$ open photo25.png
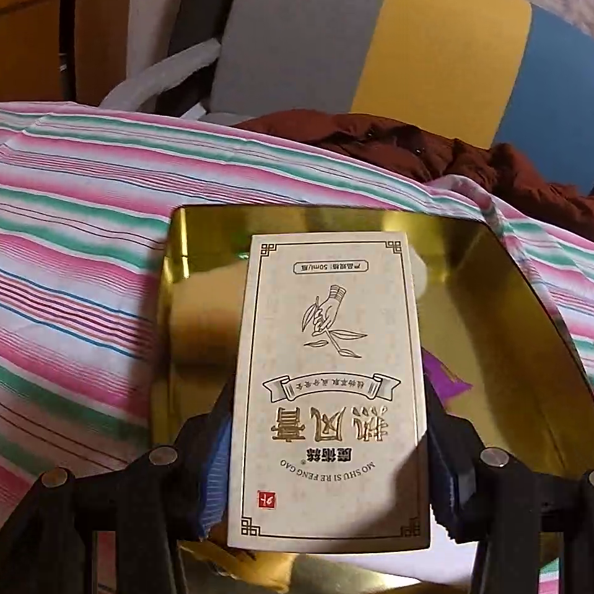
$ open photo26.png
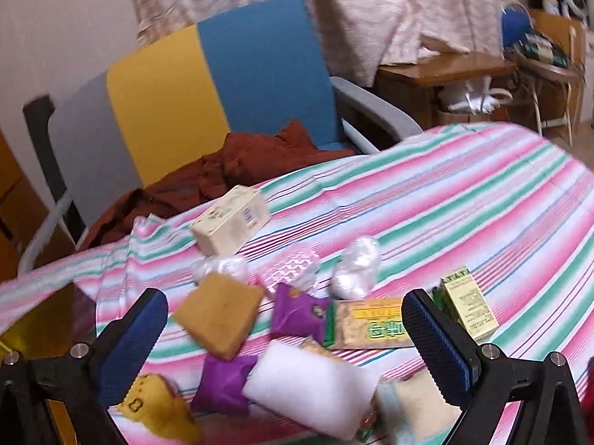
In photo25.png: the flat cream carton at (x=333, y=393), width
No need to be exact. 5 cm wide.
